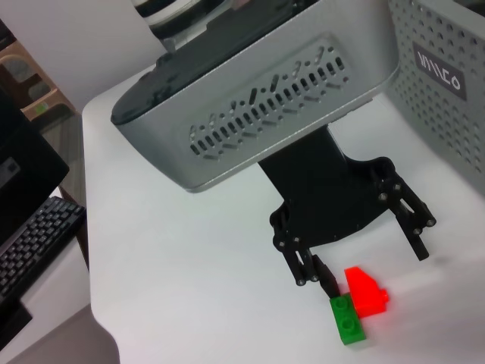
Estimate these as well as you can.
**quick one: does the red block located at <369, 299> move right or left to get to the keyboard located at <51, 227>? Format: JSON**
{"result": "left"}

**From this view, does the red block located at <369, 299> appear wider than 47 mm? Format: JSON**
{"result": false}

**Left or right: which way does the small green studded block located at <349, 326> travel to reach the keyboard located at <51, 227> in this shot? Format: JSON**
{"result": "left"}

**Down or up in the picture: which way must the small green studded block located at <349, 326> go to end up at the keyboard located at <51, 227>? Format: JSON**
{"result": "up"}

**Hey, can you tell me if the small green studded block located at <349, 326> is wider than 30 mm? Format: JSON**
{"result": false}

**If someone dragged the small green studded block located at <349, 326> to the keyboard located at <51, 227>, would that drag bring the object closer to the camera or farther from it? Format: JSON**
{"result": "farther"}

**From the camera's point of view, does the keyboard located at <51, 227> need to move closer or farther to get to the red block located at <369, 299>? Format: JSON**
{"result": "closer"}

